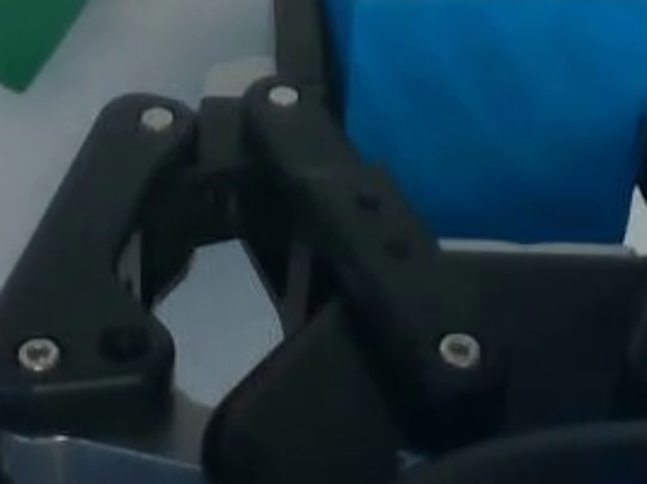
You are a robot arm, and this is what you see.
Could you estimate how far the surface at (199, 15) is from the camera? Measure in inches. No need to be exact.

Estimated at 14in.

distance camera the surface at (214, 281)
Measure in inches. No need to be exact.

15in, roughly.

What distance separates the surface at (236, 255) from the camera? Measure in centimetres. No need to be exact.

I'd estimate 39cm.

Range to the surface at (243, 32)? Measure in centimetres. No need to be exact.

Depth: 36cm.

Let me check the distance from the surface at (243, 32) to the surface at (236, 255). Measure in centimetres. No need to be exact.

Just about 6cm.

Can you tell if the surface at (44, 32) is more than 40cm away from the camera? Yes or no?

No

